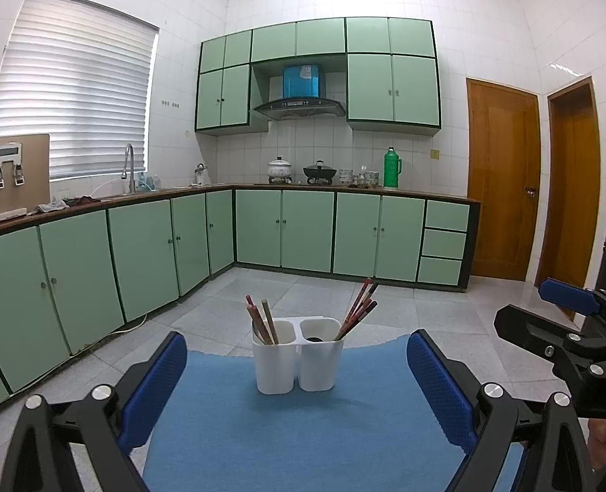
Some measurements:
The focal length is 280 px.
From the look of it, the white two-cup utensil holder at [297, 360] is 1.4 feet from the camera.
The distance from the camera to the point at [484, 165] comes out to 7.2 feet.
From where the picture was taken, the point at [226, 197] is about 7.7 feet away.
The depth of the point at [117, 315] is 4.2 feet.
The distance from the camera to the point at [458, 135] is 7.2 feet.
